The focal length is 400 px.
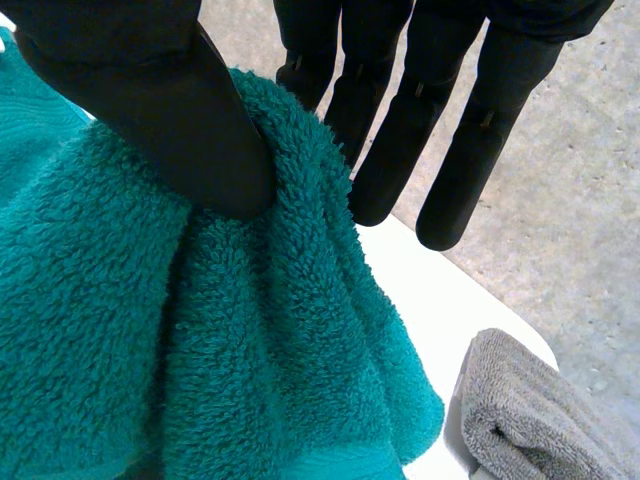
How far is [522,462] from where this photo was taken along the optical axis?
0.273 meters

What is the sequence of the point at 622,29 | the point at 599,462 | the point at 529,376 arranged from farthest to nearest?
the point at 622,29 > the point at 529,376 > the point at 599,462

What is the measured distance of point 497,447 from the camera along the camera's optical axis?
0.906 ft

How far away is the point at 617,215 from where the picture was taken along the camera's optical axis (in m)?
0.567

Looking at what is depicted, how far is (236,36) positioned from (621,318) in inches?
31.24

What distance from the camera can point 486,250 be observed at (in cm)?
64.9

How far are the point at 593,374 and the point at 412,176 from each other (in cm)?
43.7

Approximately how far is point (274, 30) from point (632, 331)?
757mm

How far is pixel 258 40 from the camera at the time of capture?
0.699 m

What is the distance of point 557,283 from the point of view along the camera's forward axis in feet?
2.037

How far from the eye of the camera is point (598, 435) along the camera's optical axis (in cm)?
31.6

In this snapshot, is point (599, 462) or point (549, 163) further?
point (549, 163)

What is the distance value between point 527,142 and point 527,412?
0.436 m

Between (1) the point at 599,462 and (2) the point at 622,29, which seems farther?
(2) the point at 622,29

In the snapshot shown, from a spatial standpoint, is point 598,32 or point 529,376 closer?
point 529,376

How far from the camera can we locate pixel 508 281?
649 millimetres

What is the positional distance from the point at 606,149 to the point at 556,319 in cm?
27.2

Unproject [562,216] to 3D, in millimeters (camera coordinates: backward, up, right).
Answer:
(-593, 31, 373)

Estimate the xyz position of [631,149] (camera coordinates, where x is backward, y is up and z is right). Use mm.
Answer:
(-540, 121, 436)

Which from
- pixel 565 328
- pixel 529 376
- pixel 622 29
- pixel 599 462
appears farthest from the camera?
pixel 565 328

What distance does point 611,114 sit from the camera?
538mm

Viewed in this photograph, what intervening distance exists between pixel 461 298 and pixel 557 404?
22.5cm

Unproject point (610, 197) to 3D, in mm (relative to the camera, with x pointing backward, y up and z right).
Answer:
(-564, 57, 425)
